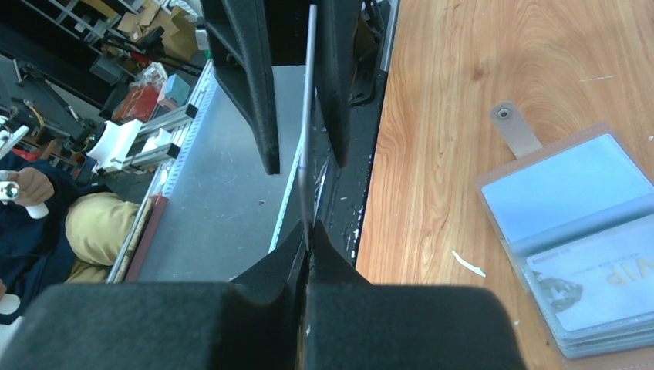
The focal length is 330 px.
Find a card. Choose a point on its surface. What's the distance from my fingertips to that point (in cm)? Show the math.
Where the fingertips would meet: at (310, 226), depth ≈ 14.9 cm
Card: at (593, 273), depth ≈ 21.4 cm
Ahead = object depth - fingertip depth = 21.4 - 14.9 = 6.5 cm
Right of the fingertips ≈ 18.1 cm
Down from the fingertips ≈ 3.9 cm
Total distance = √(ahead² + right² + down²) = √(6.5² + 18.1² + 3.9²) = 19.6 cm
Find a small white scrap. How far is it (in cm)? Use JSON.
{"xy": [462, 261], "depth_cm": 28.2}
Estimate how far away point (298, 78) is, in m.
0.580
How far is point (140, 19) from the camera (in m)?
3.547
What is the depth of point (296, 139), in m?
0.499
